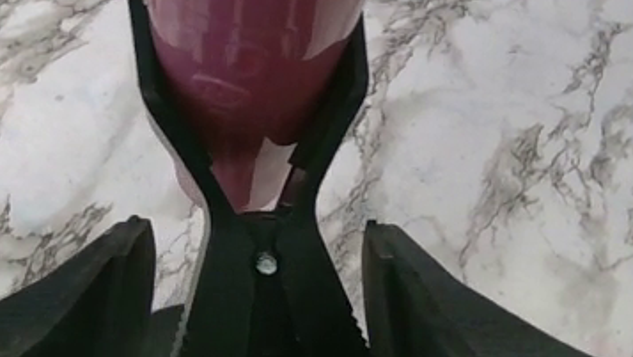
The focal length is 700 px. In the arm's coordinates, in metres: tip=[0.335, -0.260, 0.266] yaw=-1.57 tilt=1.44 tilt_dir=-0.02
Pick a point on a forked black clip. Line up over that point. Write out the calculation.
Forked black clip: pixel (270, 334)
Spot straight below the gripper: (258, 240)
Offset right in the image ≈ 0.004 m
Offset up in the image ≈ -0.020 m
Image right, in the arm's axes = (cos(yaw), sin(yaw)) = (cos(-1.57), sin(-1.57)) = (0.001, -1.000)
Image up, in the arm's axes = (-sin(yaw), cos(yaw)) = (1.000, 0.001)
Move = offset right · image right + offset up · image up = 0.004 · (0.001, -1.000) + (-0.020) · (1.000, 0.001) = (-0.020, -0.004) m
Target = tip + move = (0.335, -0.260) + (-0.020, -0.004) = (0.315, -0.264) m
Length of the move = √((-0.020)² + (-0.004)²) = 0.02040 m
Already lined up (within 0.02 m)? 0.02040 ≥ 0.02, so no
